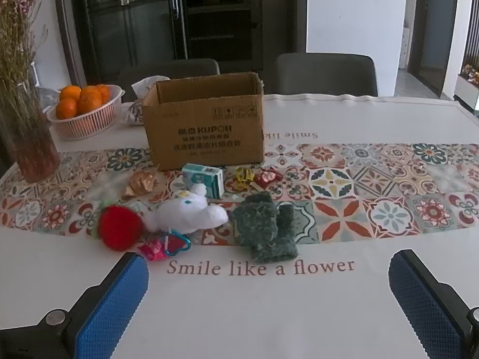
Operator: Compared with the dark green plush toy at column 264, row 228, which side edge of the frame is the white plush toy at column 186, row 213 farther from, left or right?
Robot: right
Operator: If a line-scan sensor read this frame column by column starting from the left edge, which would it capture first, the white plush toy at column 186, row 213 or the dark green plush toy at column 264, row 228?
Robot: the white plush toy
